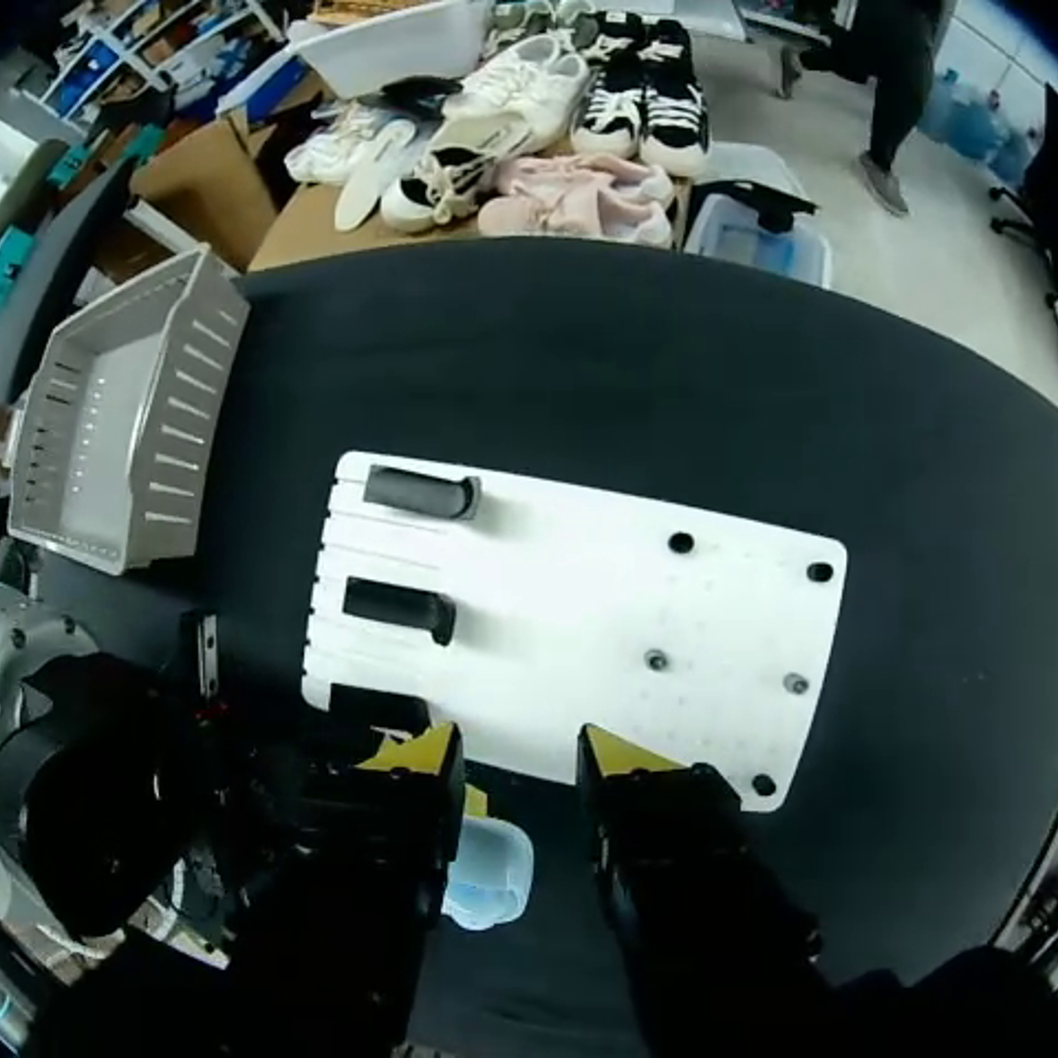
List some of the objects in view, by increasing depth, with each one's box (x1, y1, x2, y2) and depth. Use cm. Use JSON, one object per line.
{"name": "white plastic board", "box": [302, 452, 846, 811], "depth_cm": 22.4}
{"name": "pink shoe", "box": [478, 181, 672, 249], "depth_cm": 41.8}
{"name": "pink shoe", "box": [496, 154, 674, 205], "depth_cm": 43.5}
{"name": "cardboard box", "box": [249, 185, 478, 271], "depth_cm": 58.5}
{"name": "clear plastic bin", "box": [683, 194, 833, 289], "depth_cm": 77.9}

